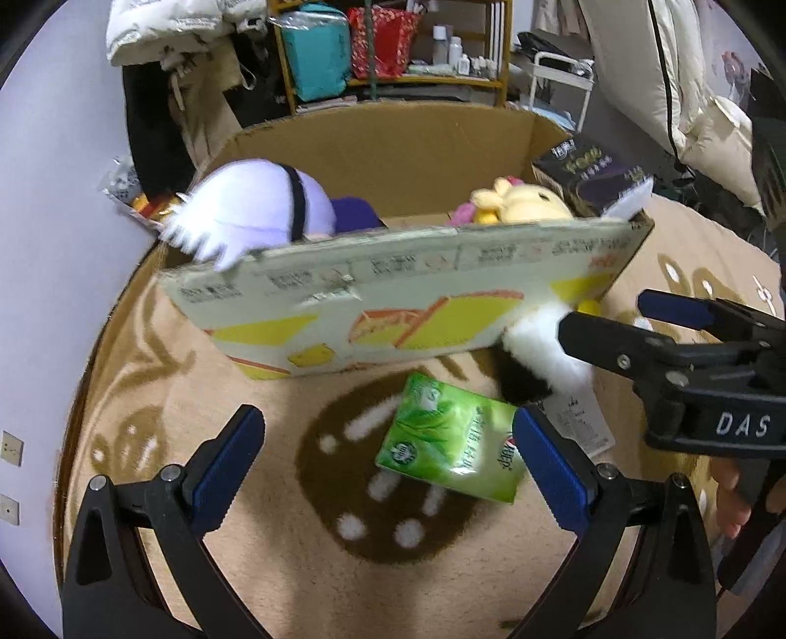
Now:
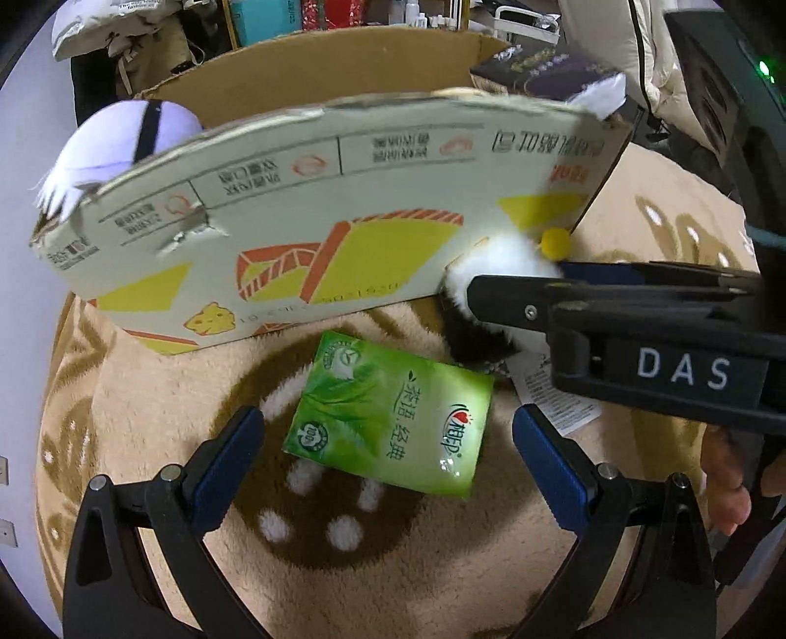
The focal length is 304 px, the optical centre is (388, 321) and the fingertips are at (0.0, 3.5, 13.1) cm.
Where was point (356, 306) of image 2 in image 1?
[431, 353]
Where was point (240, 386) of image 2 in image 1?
[327, 411]
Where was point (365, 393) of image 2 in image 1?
[446, 421]
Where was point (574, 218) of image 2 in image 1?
[602, 290]
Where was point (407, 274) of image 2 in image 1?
[475, 332]
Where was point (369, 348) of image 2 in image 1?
[447, 388]
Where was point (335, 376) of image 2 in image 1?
[423, 408]
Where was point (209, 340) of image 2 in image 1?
[302, 371]
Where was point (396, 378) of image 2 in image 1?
[467, 411]
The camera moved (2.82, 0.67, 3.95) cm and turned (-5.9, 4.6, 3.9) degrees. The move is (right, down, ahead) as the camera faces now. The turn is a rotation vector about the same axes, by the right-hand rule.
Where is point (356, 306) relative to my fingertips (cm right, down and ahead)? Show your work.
In image 1: (431, 353)
Lens distortion: small
With the camera's turn undone = (431, 353) rotated by (5.9, -4.6, -3.9) degrees = (407, 319)
Shift in x = 407 - 356 = 51 px
Pixels from centre = 407 - 388 = 19 px
Depth = (focal length * move right - pixels from centre * move ahead) / shift = (304 * 2.82 - 19 * 3.95) / 51 = (857.28 - 75.05) / 51 = 782.23 / 51 = 15.3 cm
Right of the camera = (x - centre x) * depth / focal length = (356 - 388) * 15.3 / 304 = -1.6 cm
Down from the camera = (y - centre y) * depth / focal length = (306 - 321) * 15.3 / 304 = -0.8 cm
From the fingertips = (right, down, depth) - fingertips = (-1.6, -0.8, 15.3) - (0.0, 3.5, 13.1) = (-1.6, -4.3, 2.2) cm
Between the fingers? no
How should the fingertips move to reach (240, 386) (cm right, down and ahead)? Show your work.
In image 1: (327, 411)
Lens distortion: too large to triangulate
Depth ~ 14.1 cm
Right of the camera ~ -7.6 cm
Down from the camera ~ 3.4 cm
From the fingertips = (right, down, depth) - fingertips = (-7.6, 3.4, 14.1) - (0.0, 3.5, 13.1) = (-7.6, -0.1, 1.0) cm
Between the fingers? no
